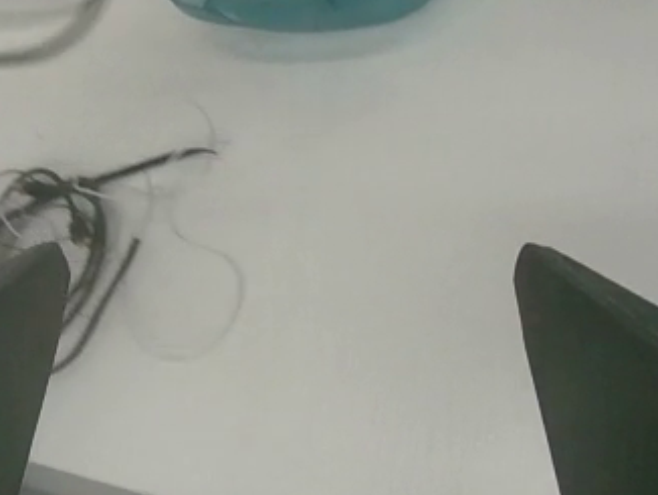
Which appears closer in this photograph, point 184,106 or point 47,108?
point 184,106

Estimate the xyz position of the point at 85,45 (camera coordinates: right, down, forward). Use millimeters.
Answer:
(-238, -198, 741)

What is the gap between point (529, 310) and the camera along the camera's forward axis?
0.15 metres

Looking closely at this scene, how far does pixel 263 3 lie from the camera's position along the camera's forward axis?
54.7cm

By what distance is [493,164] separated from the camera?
0.52 m

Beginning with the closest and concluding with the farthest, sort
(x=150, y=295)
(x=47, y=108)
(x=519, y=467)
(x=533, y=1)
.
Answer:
(x=519, y=467)
(x=533, y=1)
(x=150, y=295)
(x=47, y=108)

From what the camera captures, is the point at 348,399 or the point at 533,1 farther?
the point at 533,1

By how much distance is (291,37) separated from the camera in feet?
2.09

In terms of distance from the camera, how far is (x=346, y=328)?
0.52m

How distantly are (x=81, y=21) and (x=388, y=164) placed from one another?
389 mm

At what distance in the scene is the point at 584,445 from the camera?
0.395 ft

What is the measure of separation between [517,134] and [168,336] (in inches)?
11.27

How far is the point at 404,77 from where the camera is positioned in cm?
57.7

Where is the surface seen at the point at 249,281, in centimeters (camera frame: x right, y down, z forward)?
(-5.7, 2.3, 56.8)

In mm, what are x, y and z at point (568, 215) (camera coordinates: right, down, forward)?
(147, -22, 491)

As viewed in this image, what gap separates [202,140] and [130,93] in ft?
0.35

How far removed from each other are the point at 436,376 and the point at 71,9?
533 mm

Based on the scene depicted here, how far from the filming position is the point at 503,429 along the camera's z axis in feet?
1.52

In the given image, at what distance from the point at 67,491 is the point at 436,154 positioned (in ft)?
1.17

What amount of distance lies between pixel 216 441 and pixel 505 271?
22.0 cm

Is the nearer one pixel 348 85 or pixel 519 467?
pixel 519 467

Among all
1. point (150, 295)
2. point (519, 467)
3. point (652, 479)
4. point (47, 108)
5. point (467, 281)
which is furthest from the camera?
point (47, 108)

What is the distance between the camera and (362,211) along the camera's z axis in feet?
1.81
